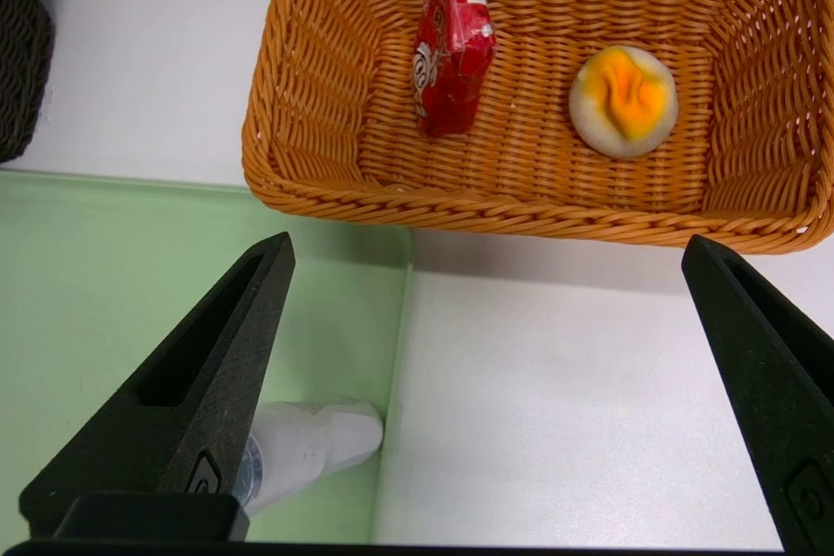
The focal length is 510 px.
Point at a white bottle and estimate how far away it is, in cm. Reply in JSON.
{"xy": [309, 442], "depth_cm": 20.6}
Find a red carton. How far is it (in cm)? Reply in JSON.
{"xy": [457, 43], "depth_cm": 24.8}
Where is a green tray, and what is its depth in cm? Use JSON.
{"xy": [77, 260], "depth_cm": 36.7}
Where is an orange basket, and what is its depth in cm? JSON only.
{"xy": [745, 179], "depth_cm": 27.9}
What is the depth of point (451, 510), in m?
0.302
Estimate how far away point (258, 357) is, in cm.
9.6
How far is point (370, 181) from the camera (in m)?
0.333
